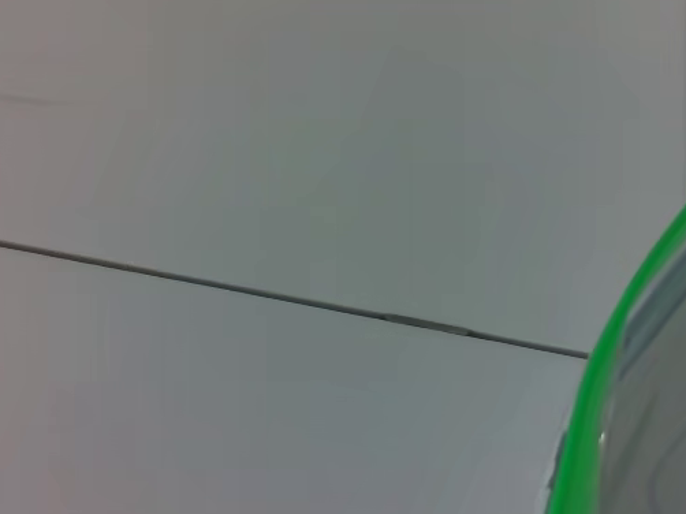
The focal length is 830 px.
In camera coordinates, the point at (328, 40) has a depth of 494 mm.
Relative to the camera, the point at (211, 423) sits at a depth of 413 mm.
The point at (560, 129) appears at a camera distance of 487 mm.
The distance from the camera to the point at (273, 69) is 484 mm.
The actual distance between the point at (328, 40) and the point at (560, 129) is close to 144 mm.
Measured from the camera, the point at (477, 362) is 438 mm away.
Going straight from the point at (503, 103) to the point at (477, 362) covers 155 mm.
